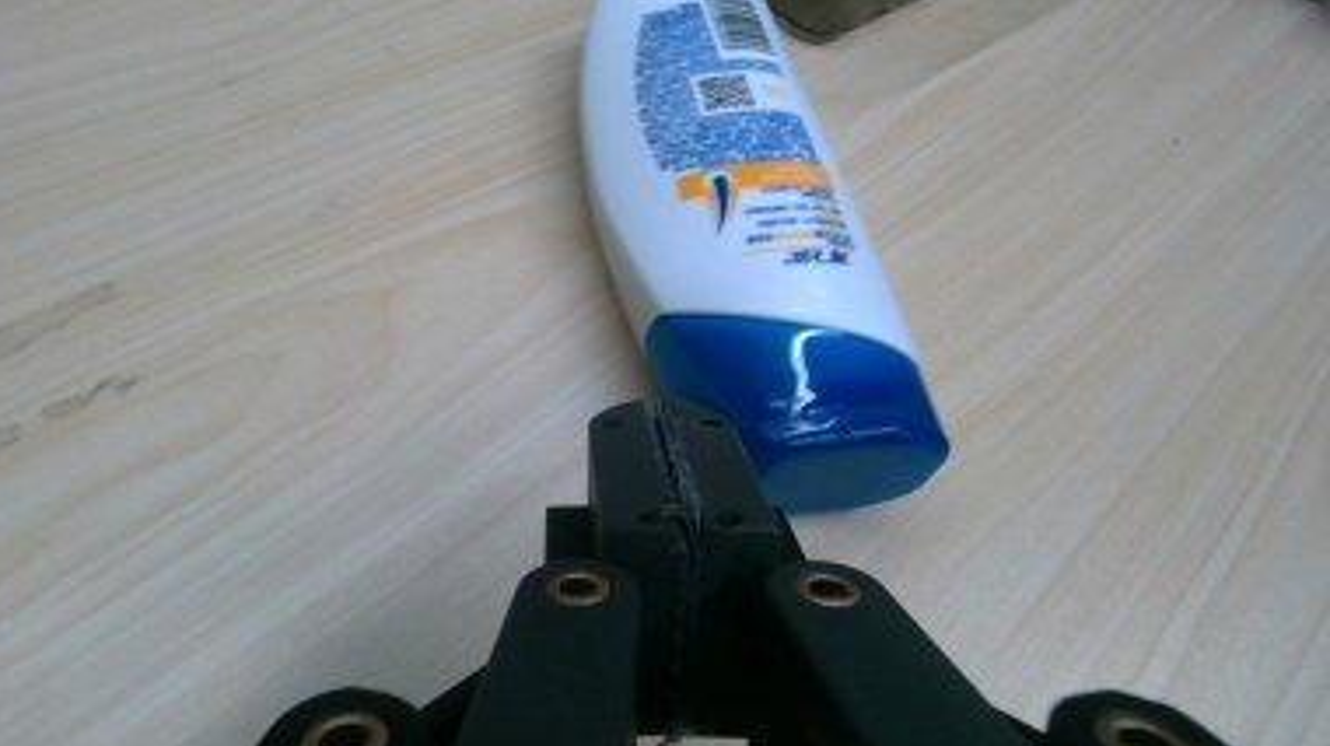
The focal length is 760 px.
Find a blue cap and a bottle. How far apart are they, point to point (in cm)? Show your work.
Blue cap: pixel (817, 390), depth: about 14.0 cm
Bottle: pixel (750, 281), depth: about 15.3 cm
Gap across the image: about 2.4 cm
Depth gap = 15.3 - 14.0 = 1.3 cm
Distance = sqrt(gap across the image^2 + depth gap^2) = sqrt(2.4^2 + 1.3^2) = 2.7 cm
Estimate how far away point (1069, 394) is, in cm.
19.2
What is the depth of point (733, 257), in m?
0.16
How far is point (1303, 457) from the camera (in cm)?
19.0
